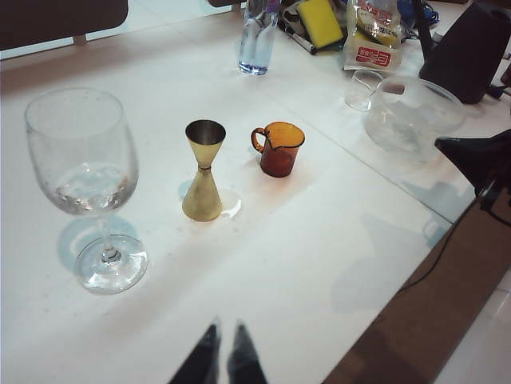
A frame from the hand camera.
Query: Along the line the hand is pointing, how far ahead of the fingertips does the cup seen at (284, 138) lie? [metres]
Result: ~0.425 m
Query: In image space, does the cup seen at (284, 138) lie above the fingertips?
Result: yes
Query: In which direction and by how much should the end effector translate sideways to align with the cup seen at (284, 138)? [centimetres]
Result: 3.7 cm right
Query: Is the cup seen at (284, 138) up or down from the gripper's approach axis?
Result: down
